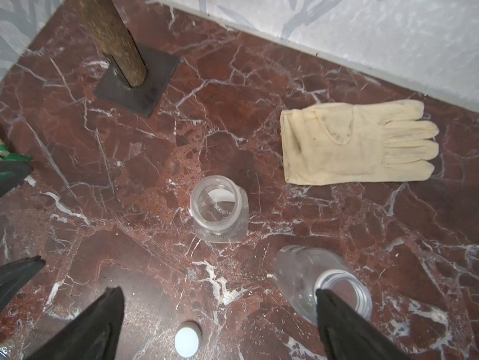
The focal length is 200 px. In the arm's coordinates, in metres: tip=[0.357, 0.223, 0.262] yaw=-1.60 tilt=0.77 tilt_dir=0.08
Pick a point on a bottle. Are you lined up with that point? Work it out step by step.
Bottle: pixel (310, 269)
Going straight down, the gripper lands at: (234, 263)
Error right in the picture ≈ 0.082 m
Error up in the picture ≈ 0.003 m
Picture right, in the arm's axes = (cos(yaw), sin(yaw)) = (cos(-1.60), sin(-1.60)) = (-0.029, -1.000)
Picture up, in the arm's axes = (-sin(yaw), cos(yaw)) = (1.000, -0.029)
Move = error right · picture right + error up · picture up = 0.082 · (-0.029, -1.000) + 0.003 · (1.000, -0.029) = (0.001, -0.082) m
Target = tip + move = (0.357, 0.223) + (0.001, -0.082) = (0.358, 0.141) m
Distance to move = √(0.001² + (-0.082)²) = 0.082 m
Lined up (within 0.02 m)? 0.082 ≥ 0.02, so no
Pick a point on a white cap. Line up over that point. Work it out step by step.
White cap: pixel (189, 336)
Going straight down, the gripper lands at: (234, 263)
Error right in the picture ≈ -0.069 m
Error up in the picture ≈ -0.096 m
Picture right, in the arm's axes = (cos(yaw), sin(yaw)) = (cos(-1.60), sin(-1.60)) = (-0.029, -1.000)
Picture up, in the arm's axes = (-sin(yaw), cos(yaw)) = (1.000, -0.029)
Move = error right · picture right + error up · picture up = -0.069 · (-0.029, -1.000) + (-0.096) · (1.000, -0.029) = (-0.094, 0.072) m
Target = tip + move = (0.357, 0.223) + (-0.094, 0.072) = (0.263, 0.295) m
Distance to move = √((-0.094)² + 0.072²) = 0.118 m
Lined up to begin with (within 0.02 m)? 0.118 ≥ 0.02, so no
